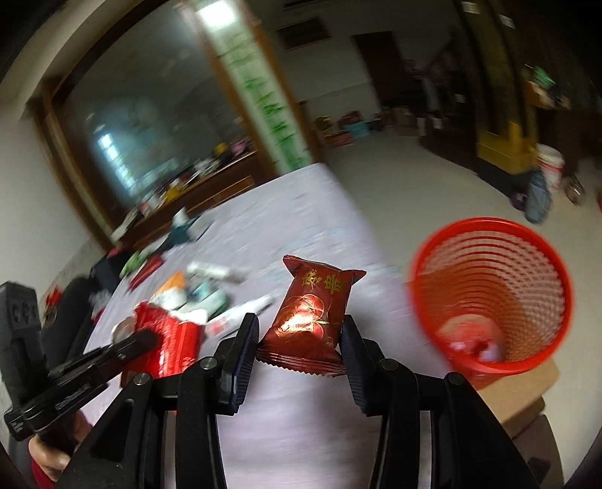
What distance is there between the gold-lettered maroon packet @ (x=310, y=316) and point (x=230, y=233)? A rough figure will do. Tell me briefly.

About 54 centimeters apart.

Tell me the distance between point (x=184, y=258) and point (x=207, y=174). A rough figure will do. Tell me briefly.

Around 75 centimeters.

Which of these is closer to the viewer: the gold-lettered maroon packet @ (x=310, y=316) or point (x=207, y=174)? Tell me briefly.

That would be the gold-lettered maroon packet @ (x=310, y=316).

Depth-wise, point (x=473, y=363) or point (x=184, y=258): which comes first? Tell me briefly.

Point (x=473, y=363) is in front.

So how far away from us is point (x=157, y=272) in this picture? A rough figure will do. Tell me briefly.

63 centimeters from the camera.

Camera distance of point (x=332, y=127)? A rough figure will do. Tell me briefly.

393 centimeters from the camera.

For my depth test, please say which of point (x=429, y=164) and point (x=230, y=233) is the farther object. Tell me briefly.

That would be point (x=429, y=164).

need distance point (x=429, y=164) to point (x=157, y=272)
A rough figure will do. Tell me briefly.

Somewhere around 256 centimeters.

